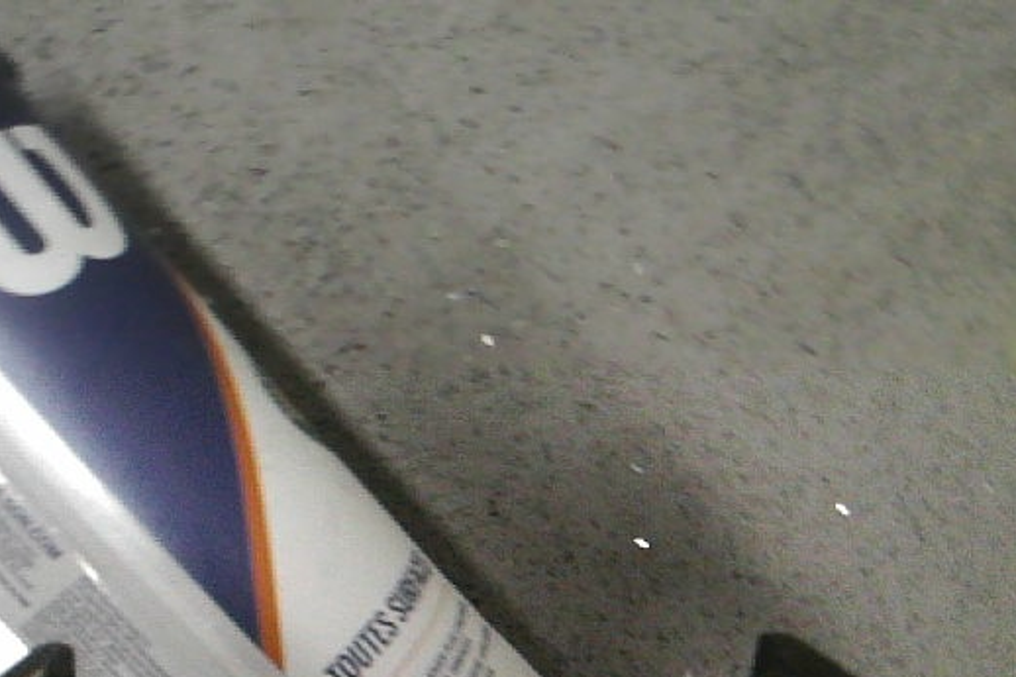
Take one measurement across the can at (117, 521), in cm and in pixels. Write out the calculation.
True size ≈ 6.5 cm
Endpoints: (2, 622), (268, 392)
Size in the image = √((268 - 2)² + (622 - 392)²) = 352 px
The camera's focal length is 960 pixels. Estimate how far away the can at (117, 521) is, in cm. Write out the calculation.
Depth = focal length × true size / size in the image = 960 × 6.5 / 352 = 17.7 cm
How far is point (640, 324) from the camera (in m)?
0.278
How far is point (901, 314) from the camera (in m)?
0.298
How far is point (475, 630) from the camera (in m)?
0.198
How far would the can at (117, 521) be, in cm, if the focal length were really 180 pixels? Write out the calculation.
Depth = focal length × true size / size in the image = 180 × 6.5 / 352 = 3.3 cm
